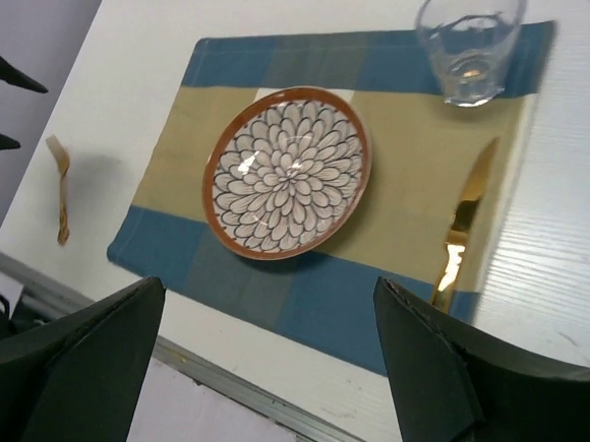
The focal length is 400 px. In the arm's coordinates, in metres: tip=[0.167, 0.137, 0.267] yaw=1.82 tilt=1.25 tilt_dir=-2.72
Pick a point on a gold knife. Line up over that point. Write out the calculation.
Gold knife: pixel (473, 190)
Spot straight below the gripper: (404, 340)
Gap right in the picture ≈ 0.076 m
Gap up in the picture ≈ 0.135 m
Picture right, in the arm's axes = (cos(yaw), sin(yaw)) = (cos(1.82), sin(1.82)) = (-0.247, 0.969)
Picture up, in the arm's axes = (-sin(yaw), cos(yaw)) = (-0.969, -0.247)
Move = gap right * picture right + gap up * picture up = 0.076 * (-0.247, 0.969) + 0.135 * (-0.969, -0.247) = (-0.150, 0.040) m
Target = tip + move = (0.167, 0.137) + (-0.150, 0.040) = (0.017, 0.177) m
Length of the move = sqrt((-0.150)^2 + 0.040^2) = 0.155 m
Lined up before the move (within 0.02 m)? 0.155 >= 0.02, so no
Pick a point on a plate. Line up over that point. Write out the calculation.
Plate: pixel (288, 169)
Spot straight below the gripper: (404, 340)
Gap right in the picture ≈ -0.115 m
Gap up in the picture ≈ 0.197 m
Picture right, in the arm's axes = (cos(yaw), sin(yaw)) = (cos(1.82), sin(1.82)) = (-0.247, 0.969)
Picture up, in the arm's axes = (-sin(yaw), cos(yaw)) = (-0.969, -0.247)
Move = gap right * picture right + gap up * picture up = -0.115 * (-0.247, 0.969) + 0.197 * (-0.969, -0.247) = (-0.162, -0.160) m
Target = tip + move = (0.167, 0.137) + (-0.162, -0.160) = (0.005, -0.023) m
Length of the move = sqrt((-0.162)^2 + (-0.160)^2) = 0.228 m
Lined up before the move (within 0.02 m)? 0.228 >= 0.02, so no
